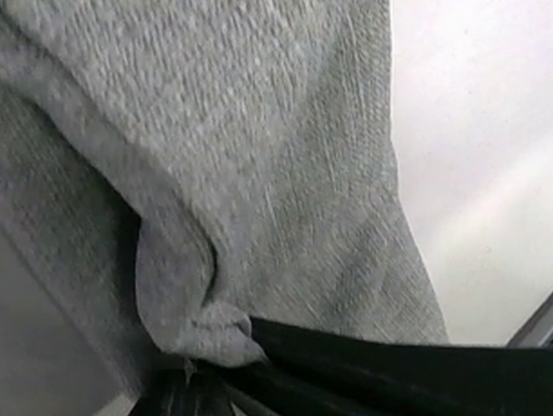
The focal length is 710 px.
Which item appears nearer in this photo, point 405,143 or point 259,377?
point 259,377

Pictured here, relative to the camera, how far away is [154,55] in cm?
10.7

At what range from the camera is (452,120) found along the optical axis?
0.761ft

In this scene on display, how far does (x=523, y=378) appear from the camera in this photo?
10.7 centimetres

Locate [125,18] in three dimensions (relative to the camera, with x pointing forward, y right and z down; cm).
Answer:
(10.2, -2.1, -2.6)

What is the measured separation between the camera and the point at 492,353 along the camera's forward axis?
11.3cm

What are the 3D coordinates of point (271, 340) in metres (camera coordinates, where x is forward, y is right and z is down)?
(0.134, -0.001, 0.025)

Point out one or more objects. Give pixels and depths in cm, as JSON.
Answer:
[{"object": "napkin", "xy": [176, 80], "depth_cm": 11.1}]

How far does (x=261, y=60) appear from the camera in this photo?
125mm

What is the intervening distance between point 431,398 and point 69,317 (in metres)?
0.063

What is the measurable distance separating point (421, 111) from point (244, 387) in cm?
11.1

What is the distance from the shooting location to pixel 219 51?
11.7cm

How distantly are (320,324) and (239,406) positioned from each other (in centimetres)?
4.2

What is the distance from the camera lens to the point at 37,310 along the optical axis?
12.1cm

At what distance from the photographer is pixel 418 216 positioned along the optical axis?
23.4 centimetres

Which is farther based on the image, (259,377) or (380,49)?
(380,49)

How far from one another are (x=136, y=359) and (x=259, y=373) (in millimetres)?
24

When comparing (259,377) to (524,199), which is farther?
(524,199)
